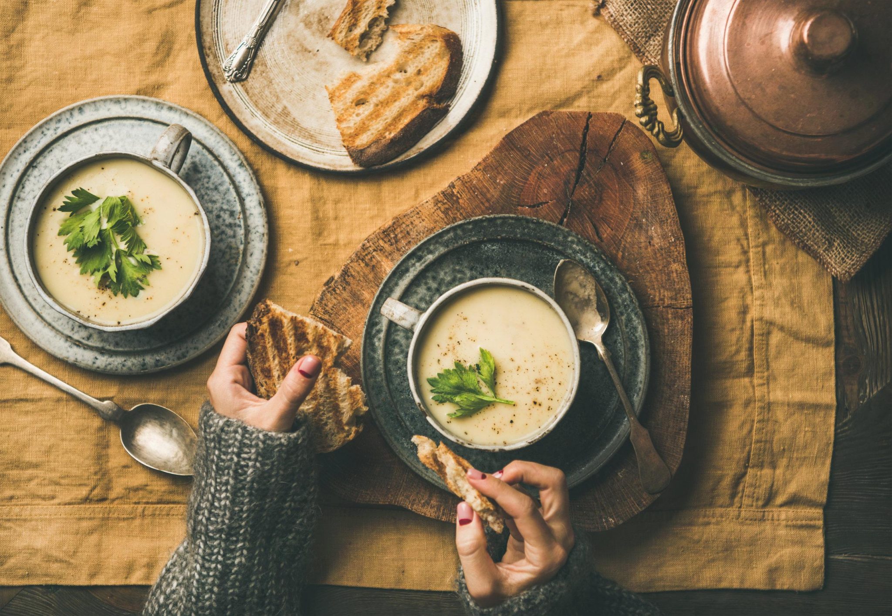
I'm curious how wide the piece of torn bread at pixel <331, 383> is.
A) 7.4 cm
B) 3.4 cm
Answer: A)
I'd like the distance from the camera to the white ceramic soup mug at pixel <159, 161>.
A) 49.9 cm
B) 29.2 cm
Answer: A)
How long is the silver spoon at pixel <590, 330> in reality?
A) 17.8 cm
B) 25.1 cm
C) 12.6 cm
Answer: A)
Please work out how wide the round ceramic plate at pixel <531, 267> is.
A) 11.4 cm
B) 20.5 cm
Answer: B)
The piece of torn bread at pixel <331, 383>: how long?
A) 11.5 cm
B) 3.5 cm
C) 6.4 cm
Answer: A)
